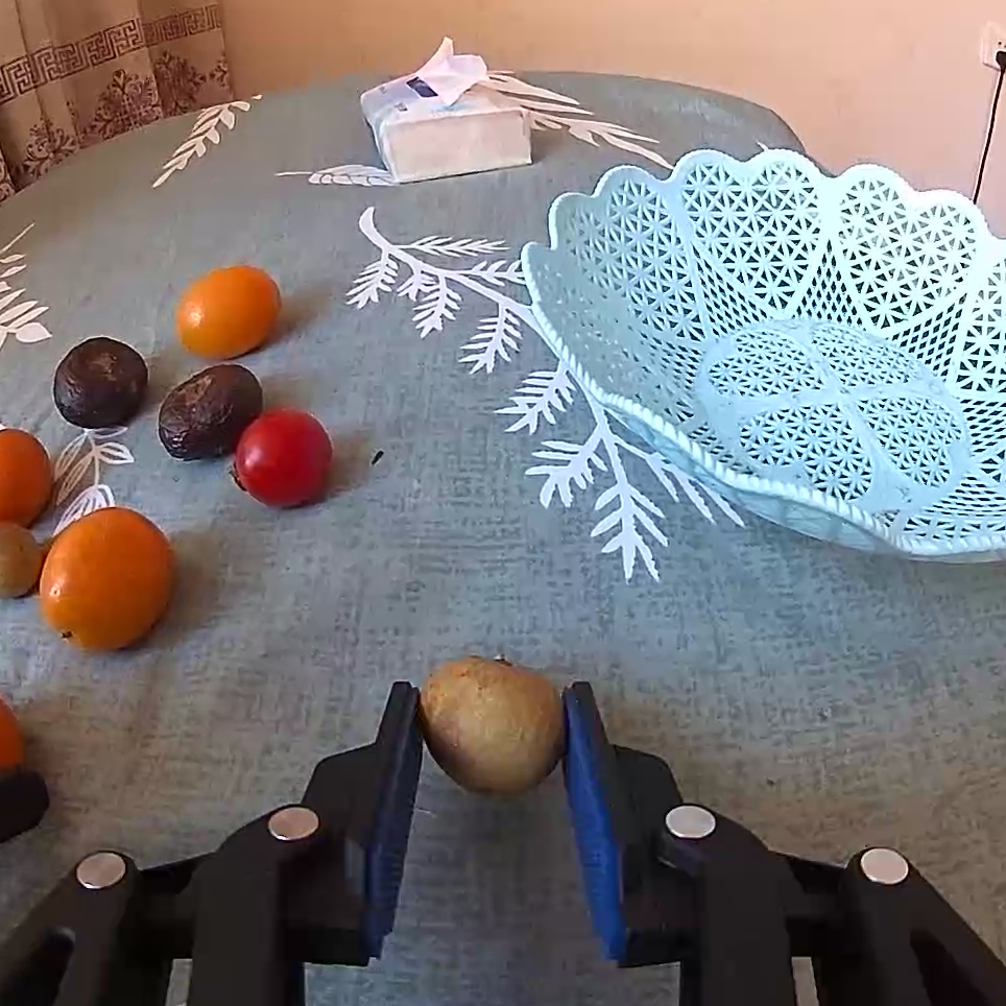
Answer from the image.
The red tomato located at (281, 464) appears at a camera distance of 0.18 m.
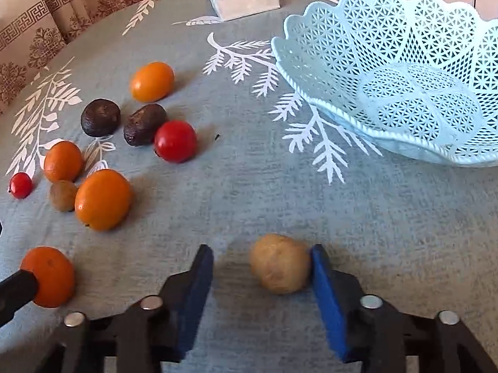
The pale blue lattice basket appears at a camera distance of 0.17 m.
